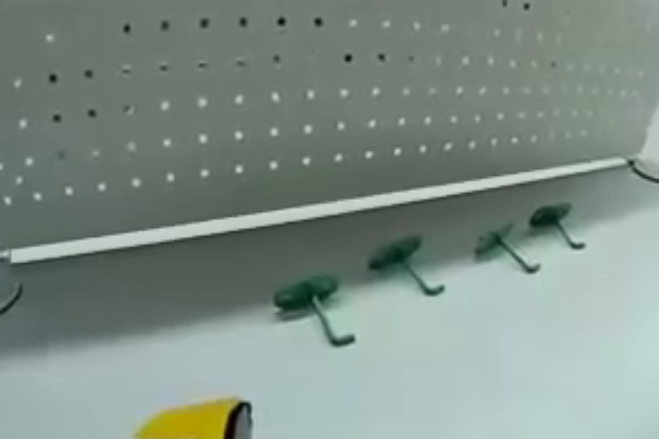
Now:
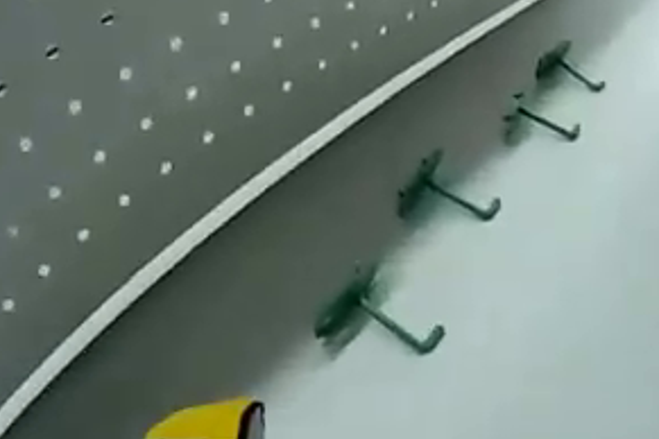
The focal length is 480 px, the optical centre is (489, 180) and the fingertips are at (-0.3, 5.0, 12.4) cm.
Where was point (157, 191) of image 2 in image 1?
[193, 185]
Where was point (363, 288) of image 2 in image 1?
[320, 293]
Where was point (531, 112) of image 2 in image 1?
[506, 243]
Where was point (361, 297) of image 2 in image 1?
[315, 297]
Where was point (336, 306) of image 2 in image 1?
[295, 291]
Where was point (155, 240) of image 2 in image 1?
[189, 212]
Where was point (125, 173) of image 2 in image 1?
[178, 162]
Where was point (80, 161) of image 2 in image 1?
[154, 139]
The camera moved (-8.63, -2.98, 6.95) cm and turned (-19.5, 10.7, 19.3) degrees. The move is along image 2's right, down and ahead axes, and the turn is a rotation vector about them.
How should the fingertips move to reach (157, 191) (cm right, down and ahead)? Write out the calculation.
In image 1: (193, 185)
Lens distortion: too large to triangulate
Depth by eye ≈ 18.4 cm
Right of the camera ≈ -15.4 cm
Down from the camera ≈ 0.5 cm
From the fingertips = (right, down, depth) - fingertips = (-15.4, 0.5, 18.4) - (-0.3, 5.0, 12.4) = (-15.1, -4.5, 6.0) cm
Would the fingertips close on that exact spot? no
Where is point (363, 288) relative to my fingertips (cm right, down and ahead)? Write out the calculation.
In image 1: (320, 293)
Lens distortion: small
With the camera's turn undone = (320, 293) rotated by (19.5, -10.7, -19.3) degrees = (244, 199)
Shift in x = 244 - 363 = -119 px
Pixels from centre = 244 - 489 = -245 px
Depth = (focal length × move right - pixels from centre × move ahead) / shift = (480 × (-8.63) - (-245) × 6.95) / (-119) = (-4142.4 - (-1702.75)) / (-119) = -2439.65 / (-119) = 20.5 cm
Right of the camera ≈ -5.6 cm
Down from the camera ≈ 4.8 cm
From the fingertips = (right, down, depth) - fingertips = (-5.6, 4.8, 20.5) - (-0.3, 5.0, 12.4) = (-5.3, -0.2, 8.1) cm
Would the fingertips close on that exact spot? no
